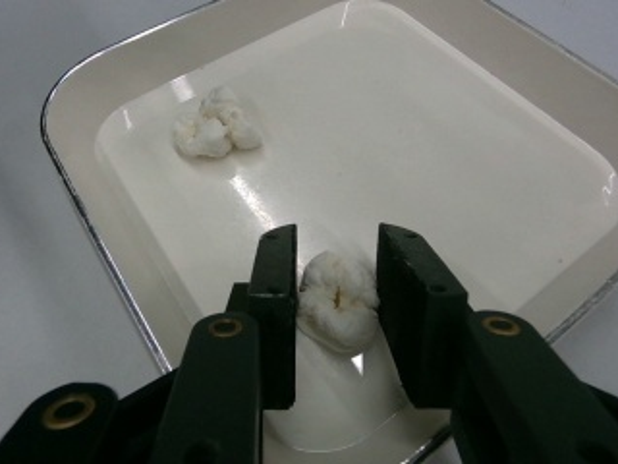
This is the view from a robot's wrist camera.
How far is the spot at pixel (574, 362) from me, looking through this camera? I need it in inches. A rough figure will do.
I'd estimate 4 in.
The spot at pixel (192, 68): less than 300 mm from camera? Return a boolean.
True
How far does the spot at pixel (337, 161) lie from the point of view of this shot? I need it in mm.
135 mm or so.
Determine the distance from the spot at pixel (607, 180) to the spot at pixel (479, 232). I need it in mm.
That's roughly 46 mm.
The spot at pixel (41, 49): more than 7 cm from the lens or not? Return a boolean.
True
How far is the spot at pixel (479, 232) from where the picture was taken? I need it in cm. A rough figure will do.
The depth is 12 cm.
